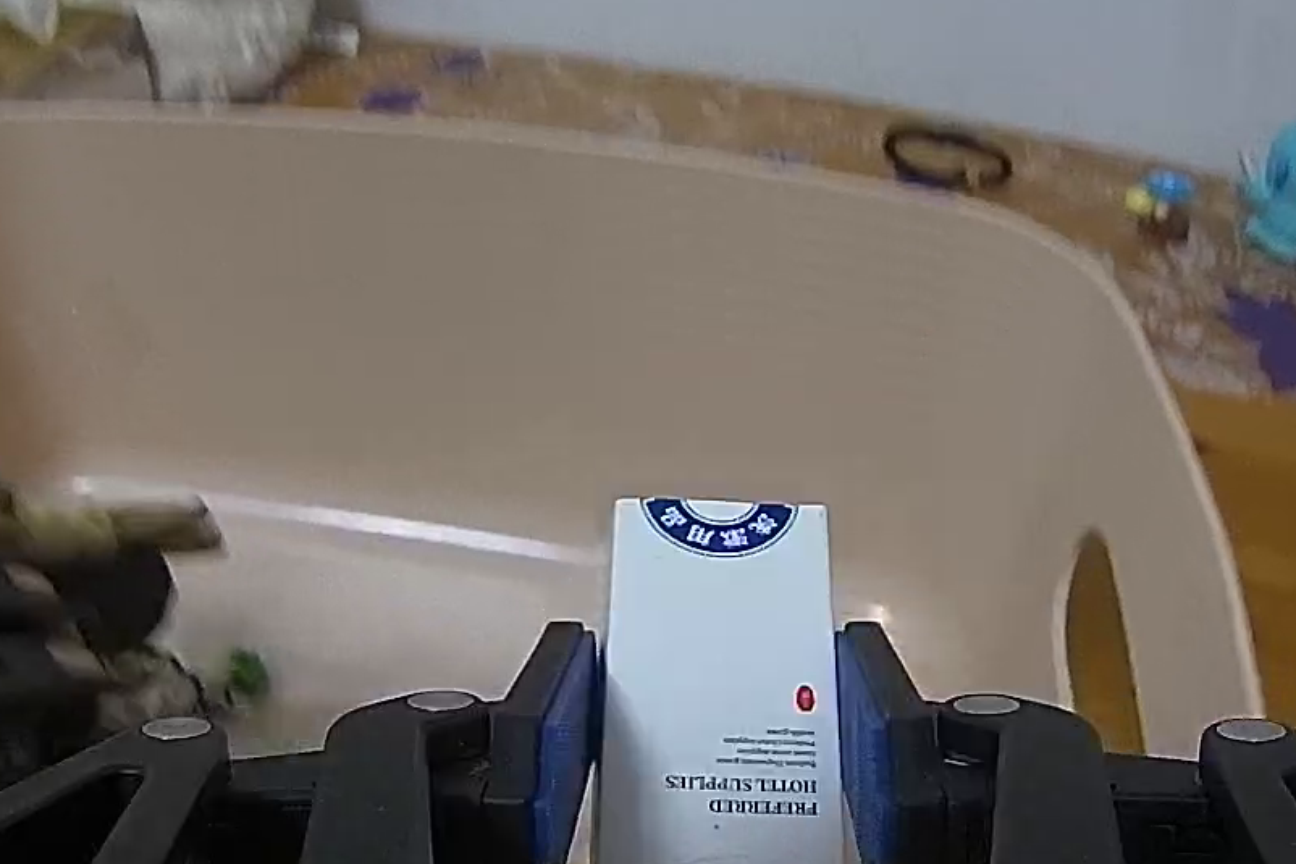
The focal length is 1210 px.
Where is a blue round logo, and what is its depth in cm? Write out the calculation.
Pixel: (711, 527)
Opposite edges: (654, 524), (783, 532)
Apparent size = sqrt((783 - 654)**2 + (532 - 524)**2) = 129 px
Real size ~ 1.6 cm
Distance = focal length * real size / apparent size = 1210 * 1.6 / 129 = 15.0 cm
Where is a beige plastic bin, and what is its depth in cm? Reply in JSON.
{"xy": [406, 352], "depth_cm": 28.9}
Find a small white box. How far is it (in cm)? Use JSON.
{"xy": [721, 746], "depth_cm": 12.9}
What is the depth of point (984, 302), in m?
0.257
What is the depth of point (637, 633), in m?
0.138
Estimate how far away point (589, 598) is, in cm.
30.3
